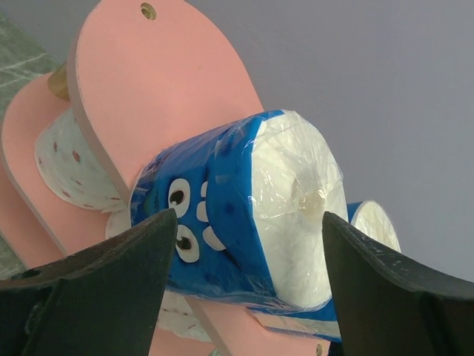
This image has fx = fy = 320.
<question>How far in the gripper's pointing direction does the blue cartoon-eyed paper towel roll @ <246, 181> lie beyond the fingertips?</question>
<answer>10 mm</answer>
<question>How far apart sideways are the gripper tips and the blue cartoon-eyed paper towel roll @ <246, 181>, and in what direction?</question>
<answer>1 mm left</answer>
